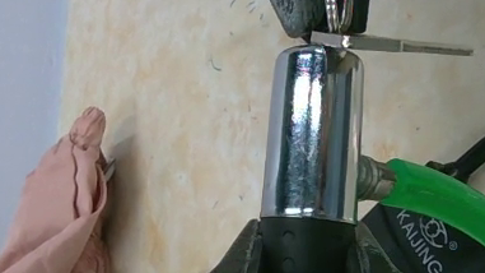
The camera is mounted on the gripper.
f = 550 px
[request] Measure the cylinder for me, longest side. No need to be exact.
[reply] I'd guess 40 millimeters.
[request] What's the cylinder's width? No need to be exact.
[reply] Something like 21 millimeters.
